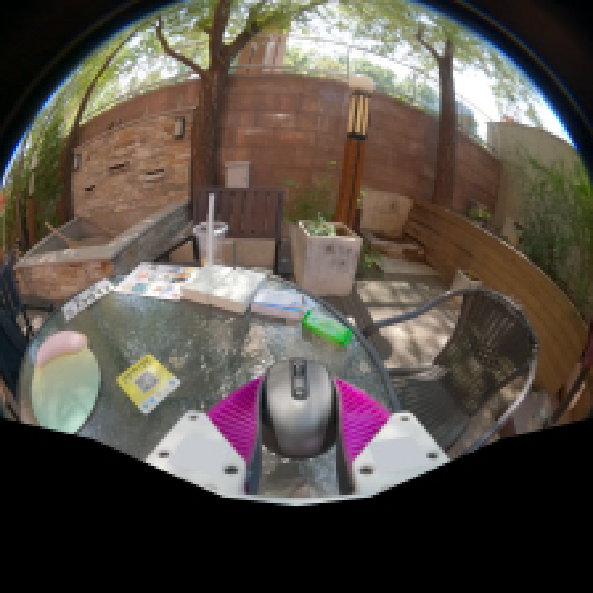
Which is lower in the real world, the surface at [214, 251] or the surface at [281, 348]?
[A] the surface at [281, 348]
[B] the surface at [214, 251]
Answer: [A]
